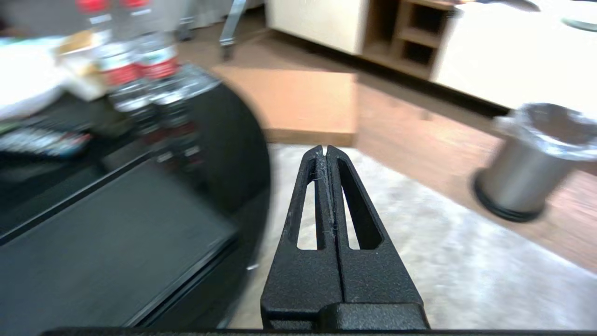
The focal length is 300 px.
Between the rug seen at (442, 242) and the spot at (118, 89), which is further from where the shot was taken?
the rug seen at (442, 242)
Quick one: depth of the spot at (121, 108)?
0.654 m
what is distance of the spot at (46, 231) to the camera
0.433 m
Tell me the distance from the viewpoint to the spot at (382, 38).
1.549 m
